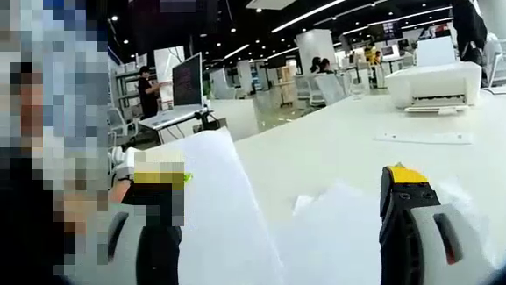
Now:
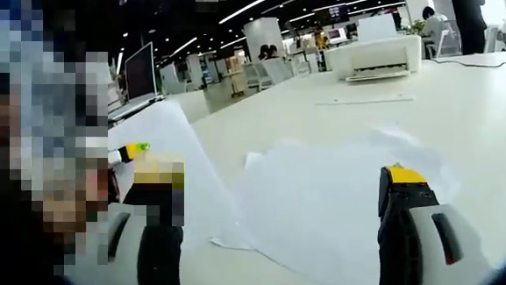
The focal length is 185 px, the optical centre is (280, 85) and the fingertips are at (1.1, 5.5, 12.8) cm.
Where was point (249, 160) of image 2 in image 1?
[299, 205]
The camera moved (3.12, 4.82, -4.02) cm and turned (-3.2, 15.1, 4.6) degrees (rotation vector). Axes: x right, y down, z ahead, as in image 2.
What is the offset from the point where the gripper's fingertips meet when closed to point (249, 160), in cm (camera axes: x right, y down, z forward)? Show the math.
Same point in image 1: (299, 205)
Lens distortion: too large to triangulate
Estimated depth ~ 32.3 cm
Right of the camera ~ -5.8 cm
Down from the camera ~ 14.1 cm
From the fingertips = (right, down, depth) - fingertips = (-5.8, 14.1, 32.3) - (1.1, 5.5, 12.8) = (-6.9, 8.6, 19.5) cm
Would the fingertips close on that exact spot? no
